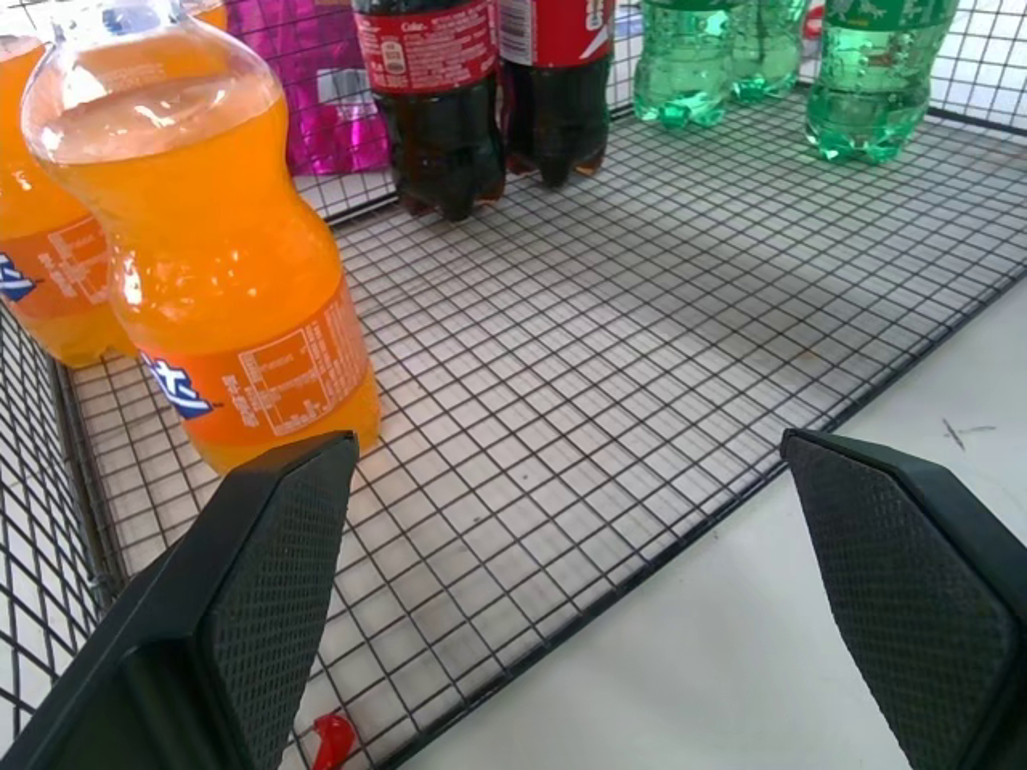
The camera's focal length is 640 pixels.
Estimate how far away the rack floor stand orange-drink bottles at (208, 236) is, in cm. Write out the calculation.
True span ≈ 5.4 cm
Opposite edges: (112, 287), (297, 191)
Span in the image = √((297 - 112)² + (287 - 191)²) = 208 px
Distance = focal length · true span / span in the image = 640 · 5.4 / 208 = 16.6 cm
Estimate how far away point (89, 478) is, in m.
0.229
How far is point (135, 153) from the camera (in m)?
0.137
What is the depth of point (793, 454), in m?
0.100
